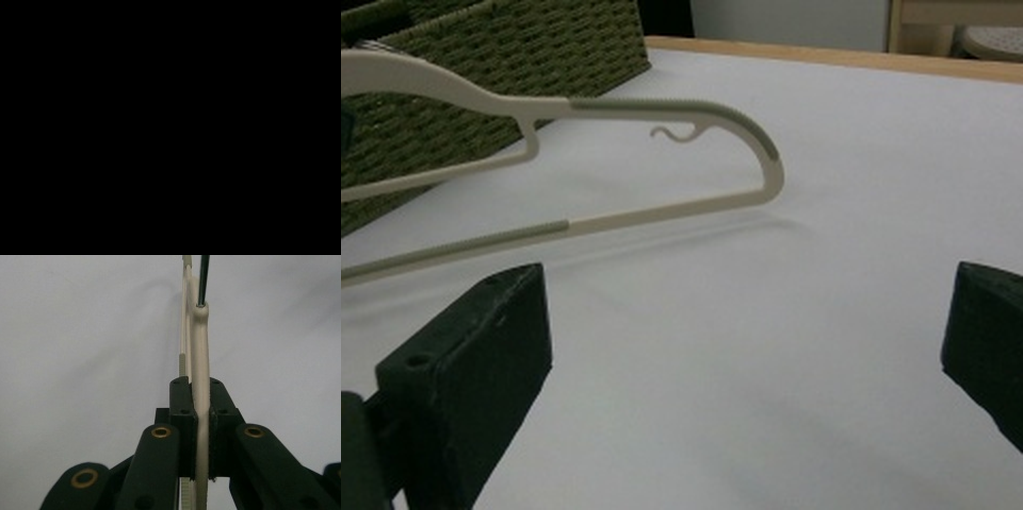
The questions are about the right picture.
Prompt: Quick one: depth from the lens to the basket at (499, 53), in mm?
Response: Approximately 425 mm.

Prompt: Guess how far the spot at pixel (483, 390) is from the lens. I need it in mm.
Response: Roughly 72 mm.

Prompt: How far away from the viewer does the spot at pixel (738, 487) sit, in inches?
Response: It's 6.8 in away.

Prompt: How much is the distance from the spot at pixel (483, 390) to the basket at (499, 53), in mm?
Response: About 428 mm, straight-line.

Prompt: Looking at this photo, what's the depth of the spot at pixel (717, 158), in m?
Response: Depth: 0.361 m.

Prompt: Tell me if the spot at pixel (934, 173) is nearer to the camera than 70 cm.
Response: Yes

